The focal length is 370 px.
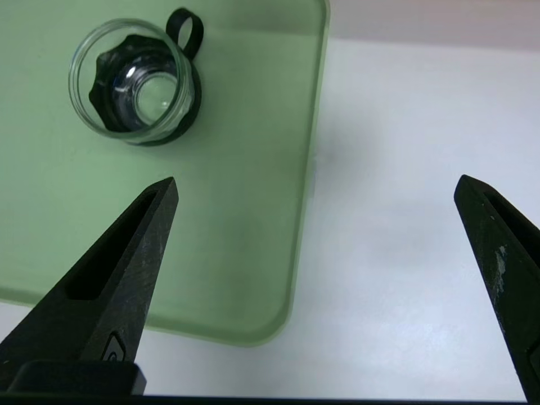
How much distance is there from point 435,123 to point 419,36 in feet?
0.21

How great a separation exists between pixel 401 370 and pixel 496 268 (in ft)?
0.63

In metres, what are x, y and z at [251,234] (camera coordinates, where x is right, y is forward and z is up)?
(-0.013, 0.268, -0.024)

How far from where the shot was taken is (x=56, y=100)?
0.29 metres

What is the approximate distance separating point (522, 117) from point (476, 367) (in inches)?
6.84

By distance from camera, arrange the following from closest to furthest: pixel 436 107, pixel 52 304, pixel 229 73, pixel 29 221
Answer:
pixel 52 304
pixel 436 107
pixel 229 73
pixel 29 221

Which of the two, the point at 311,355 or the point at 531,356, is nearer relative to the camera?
the point at 531,356

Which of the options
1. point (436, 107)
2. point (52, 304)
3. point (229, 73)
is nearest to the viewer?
point (52, 304)

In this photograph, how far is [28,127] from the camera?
299 millimetres

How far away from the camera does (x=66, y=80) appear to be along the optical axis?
11.55 inches

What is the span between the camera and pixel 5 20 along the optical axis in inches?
11.93

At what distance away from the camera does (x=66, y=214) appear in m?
0.29

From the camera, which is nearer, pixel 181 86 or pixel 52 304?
pixel 52 304

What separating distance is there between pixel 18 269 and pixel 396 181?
0.30 meters

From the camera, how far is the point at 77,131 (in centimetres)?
29.2

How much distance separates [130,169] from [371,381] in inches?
9.32

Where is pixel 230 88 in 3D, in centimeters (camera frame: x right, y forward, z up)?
(-2.9, 27.2, 8.5)

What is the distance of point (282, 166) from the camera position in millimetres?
265

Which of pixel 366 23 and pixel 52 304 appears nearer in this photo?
pixel 52 304

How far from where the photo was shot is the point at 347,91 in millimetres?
261

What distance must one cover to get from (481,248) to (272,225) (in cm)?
17.6

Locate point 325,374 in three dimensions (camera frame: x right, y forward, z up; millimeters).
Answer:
(40, 259, -124)

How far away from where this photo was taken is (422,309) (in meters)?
0.25
